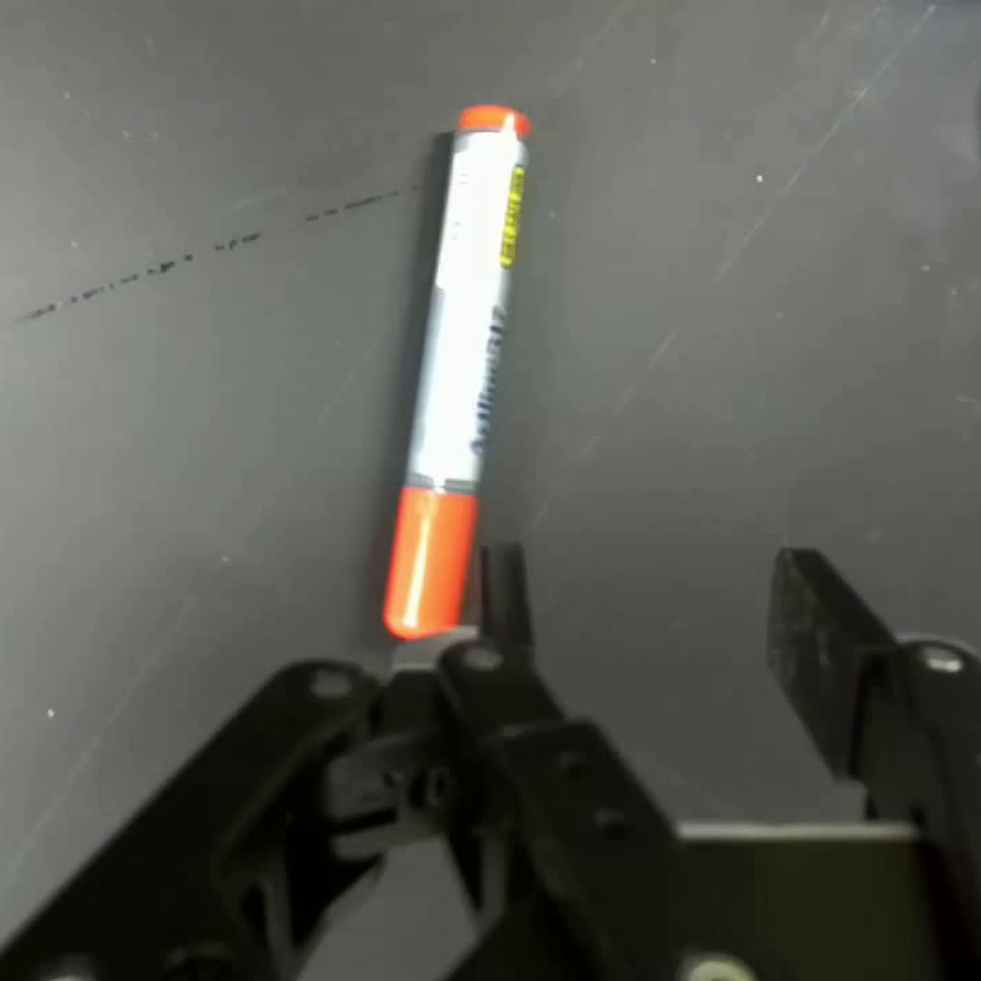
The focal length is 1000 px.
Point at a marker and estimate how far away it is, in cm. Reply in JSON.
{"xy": [457, 368], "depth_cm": 23.7}
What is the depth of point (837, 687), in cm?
14.5
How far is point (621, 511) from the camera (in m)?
0.273
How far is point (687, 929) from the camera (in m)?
0.074
